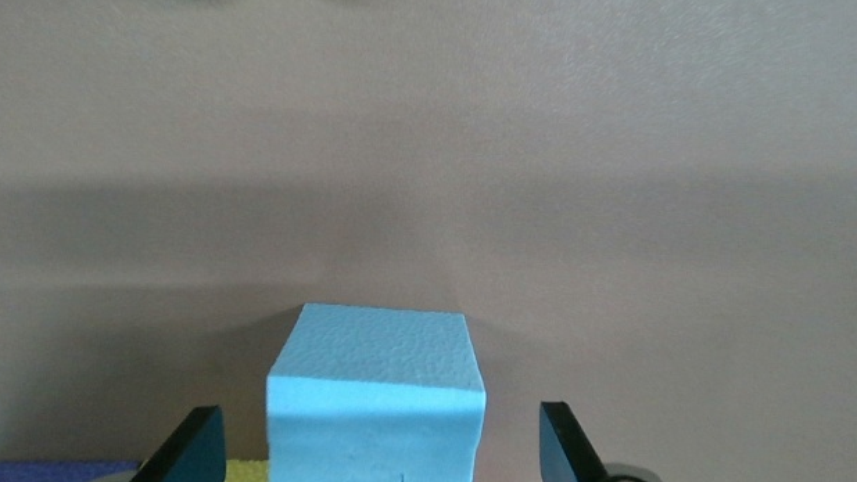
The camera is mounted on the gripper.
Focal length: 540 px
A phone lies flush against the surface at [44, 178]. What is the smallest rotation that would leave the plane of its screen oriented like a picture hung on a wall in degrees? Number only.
90
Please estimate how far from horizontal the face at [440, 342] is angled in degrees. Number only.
88
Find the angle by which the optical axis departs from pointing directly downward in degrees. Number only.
14
